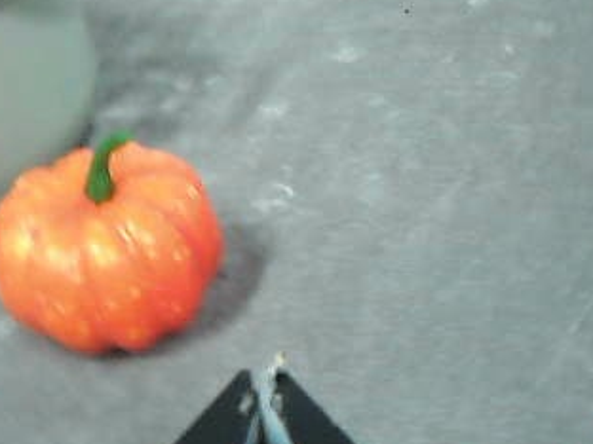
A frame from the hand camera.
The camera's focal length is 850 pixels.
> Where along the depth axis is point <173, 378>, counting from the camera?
The camera is 29.7 cm from point <173, 378>.
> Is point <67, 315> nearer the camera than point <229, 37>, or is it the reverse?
Point <67, 315> sits closer.
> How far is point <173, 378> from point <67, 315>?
They're about 4.3 cm apart.
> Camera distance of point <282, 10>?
Close to 53.5 cm.
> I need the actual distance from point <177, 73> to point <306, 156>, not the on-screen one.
About 13.0 cm apart.
